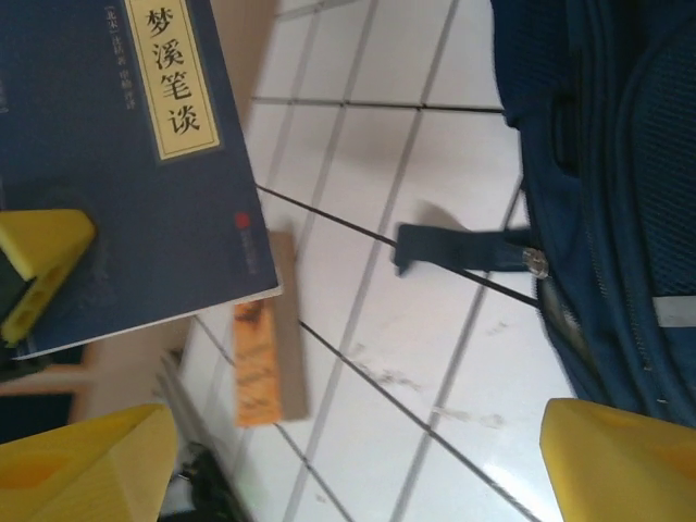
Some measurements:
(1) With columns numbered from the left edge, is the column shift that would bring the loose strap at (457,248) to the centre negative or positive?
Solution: Negative
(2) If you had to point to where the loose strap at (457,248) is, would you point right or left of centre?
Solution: Right
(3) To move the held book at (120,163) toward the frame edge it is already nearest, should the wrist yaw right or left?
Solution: Right
